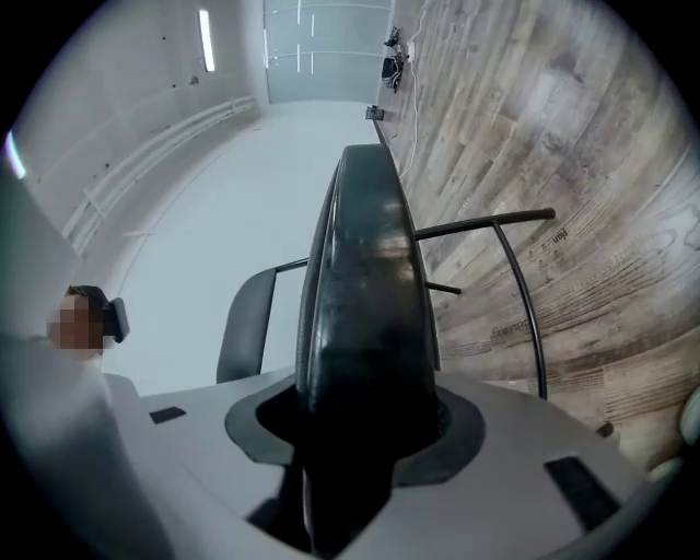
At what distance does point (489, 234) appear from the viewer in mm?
425

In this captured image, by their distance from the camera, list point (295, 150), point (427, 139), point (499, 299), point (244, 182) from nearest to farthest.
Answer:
point (499, 299) → point (427, 139) → point (244, 182) → point (295, 150)

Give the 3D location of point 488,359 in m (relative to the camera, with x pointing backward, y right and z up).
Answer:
(-0.397, 0.421, -0.241)

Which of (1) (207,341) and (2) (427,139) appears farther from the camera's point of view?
(2) (427,139)

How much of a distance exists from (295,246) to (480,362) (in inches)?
37.35

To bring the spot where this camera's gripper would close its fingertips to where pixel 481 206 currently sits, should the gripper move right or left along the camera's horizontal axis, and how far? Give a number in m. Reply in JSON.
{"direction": "right", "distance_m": 0.444}

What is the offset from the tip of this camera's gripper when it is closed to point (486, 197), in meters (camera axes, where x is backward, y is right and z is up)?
(-0.314, 0.448, 0.329)

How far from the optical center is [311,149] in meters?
1.46

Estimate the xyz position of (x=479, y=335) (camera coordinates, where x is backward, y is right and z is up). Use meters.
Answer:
(-0.450, 0.419, -0.177)

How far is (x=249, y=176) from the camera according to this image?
1175 millimetres

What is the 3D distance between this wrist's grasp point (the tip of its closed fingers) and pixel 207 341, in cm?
83.8

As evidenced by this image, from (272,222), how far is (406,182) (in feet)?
3.25

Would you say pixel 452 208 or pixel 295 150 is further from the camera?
pixel 295 150

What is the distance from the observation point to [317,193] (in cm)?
108.4

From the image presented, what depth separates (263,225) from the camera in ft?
2.99

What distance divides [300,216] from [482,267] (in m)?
0.97

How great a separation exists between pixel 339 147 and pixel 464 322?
1971 mm

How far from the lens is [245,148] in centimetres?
152.0

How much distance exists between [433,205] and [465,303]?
1.709 ft

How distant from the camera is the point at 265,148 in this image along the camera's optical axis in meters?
1.49

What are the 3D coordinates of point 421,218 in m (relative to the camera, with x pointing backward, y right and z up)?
(-0.892, 0.408, 0.369)

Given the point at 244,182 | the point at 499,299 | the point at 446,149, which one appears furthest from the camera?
the point at 244,182

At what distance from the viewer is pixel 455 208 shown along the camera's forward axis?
0.59 m

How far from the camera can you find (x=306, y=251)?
0.84 metres

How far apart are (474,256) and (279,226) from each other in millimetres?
981

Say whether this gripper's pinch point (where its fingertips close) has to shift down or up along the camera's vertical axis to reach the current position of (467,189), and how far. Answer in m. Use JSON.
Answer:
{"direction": "up", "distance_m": 0.398}

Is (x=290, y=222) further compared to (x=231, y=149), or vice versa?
(x=231, y=149)
